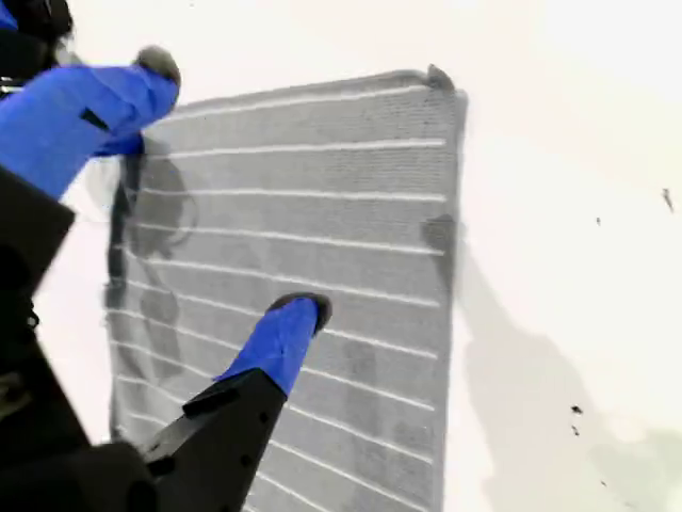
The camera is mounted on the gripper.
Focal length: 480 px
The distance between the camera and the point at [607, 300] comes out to 18 centimetres.
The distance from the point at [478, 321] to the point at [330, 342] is 8 centimetres.
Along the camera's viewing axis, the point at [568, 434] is 19 centimetres out.
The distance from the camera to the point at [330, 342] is 25 centimetres.
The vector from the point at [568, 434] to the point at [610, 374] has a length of 3 centimetres.
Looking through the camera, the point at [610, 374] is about 18 centimetres away.
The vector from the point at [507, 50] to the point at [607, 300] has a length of 11 centimetres.
